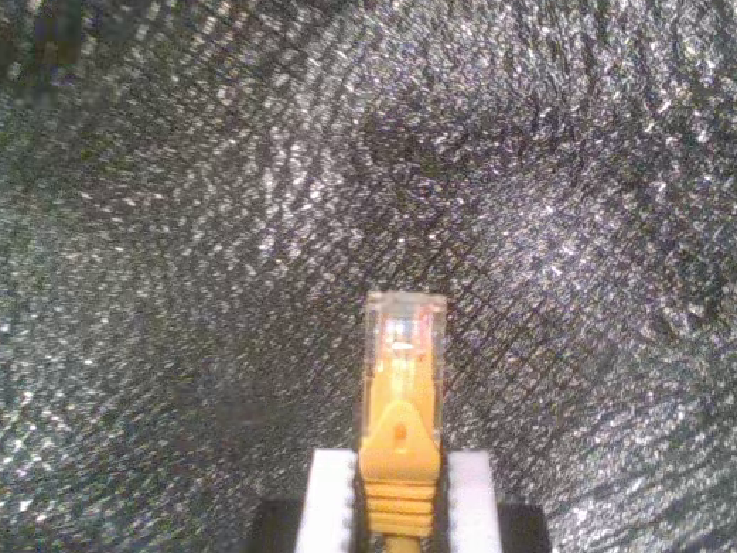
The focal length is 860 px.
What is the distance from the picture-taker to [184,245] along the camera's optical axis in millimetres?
358

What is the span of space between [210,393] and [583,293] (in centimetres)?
15.7

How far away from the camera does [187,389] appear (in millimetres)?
359

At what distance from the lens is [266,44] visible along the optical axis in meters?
0.352

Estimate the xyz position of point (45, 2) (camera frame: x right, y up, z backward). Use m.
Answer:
(-0.131, 0.112, -0.361)

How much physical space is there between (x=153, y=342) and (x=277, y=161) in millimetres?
91

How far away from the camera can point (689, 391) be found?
33.4 cm

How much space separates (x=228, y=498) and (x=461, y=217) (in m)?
0.150

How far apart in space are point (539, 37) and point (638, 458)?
0.561 ft

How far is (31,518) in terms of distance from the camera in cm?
36.8

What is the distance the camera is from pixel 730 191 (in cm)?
33.3

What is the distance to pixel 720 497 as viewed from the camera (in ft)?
1.093

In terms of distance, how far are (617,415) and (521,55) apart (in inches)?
5.80

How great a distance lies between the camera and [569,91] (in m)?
0.339

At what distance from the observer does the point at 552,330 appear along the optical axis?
1.118ft

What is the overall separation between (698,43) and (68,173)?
258mm

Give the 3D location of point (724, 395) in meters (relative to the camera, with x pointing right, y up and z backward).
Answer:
(0.140, -0.047, -0.333)

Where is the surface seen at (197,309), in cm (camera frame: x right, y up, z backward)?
(-7.0, -1.3, -35.8)
